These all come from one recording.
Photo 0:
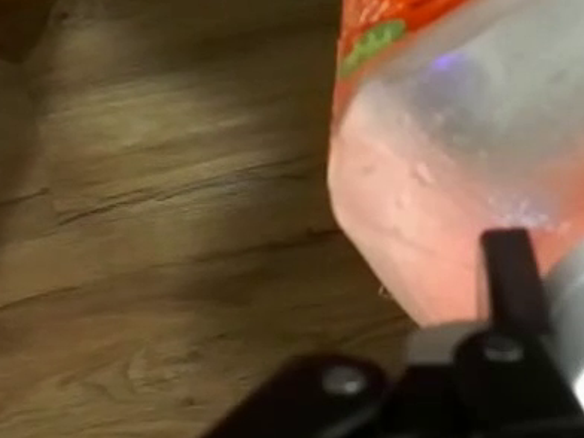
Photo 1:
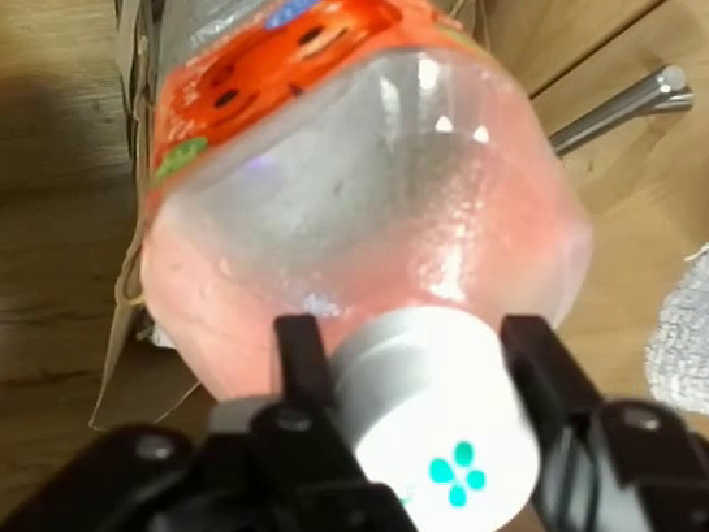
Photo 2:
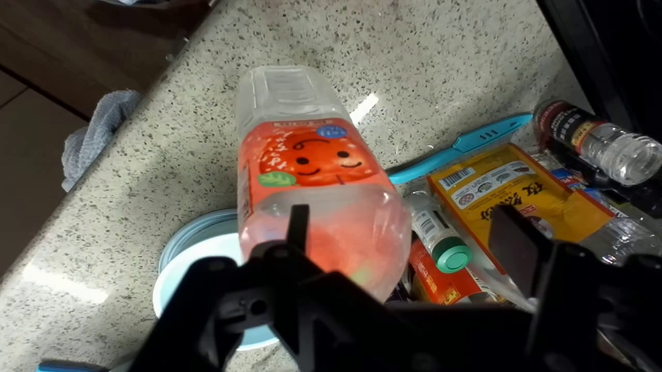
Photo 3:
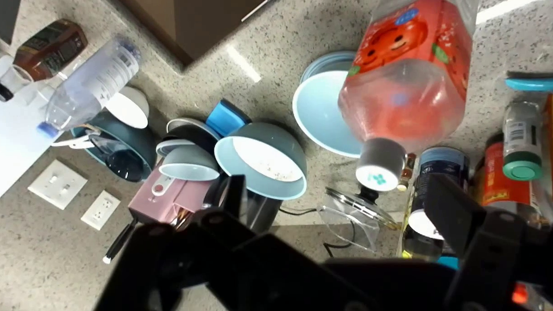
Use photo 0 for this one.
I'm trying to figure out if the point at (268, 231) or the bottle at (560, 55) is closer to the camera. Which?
the bottle at (560, 55)
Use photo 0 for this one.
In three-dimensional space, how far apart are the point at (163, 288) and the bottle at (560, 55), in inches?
32.7 inches
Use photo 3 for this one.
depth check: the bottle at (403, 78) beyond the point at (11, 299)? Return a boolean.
false
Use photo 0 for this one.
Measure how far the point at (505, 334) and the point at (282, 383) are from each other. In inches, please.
1.1 inches
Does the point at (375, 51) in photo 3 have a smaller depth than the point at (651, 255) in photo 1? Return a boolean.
true
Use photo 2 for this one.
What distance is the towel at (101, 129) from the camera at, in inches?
17.5 inches
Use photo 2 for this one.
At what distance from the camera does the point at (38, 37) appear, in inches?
40.4 inches
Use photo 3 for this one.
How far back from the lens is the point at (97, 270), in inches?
41.5 inches
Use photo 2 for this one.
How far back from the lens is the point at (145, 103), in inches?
14.6 inches
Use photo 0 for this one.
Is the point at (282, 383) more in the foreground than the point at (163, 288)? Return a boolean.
true
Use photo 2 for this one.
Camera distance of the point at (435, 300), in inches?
18.3 inches
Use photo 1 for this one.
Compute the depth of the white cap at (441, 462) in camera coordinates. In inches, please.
5.9 inches
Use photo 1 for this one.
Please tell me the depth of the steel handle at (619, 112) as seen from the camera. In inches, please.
16.1 inches
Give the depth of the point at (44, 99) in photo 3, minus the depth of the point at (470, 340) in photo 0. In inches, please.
33.9 inches
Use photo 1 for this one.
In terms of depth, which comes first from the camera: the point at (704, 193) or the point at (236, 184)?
the point at (236, 184)
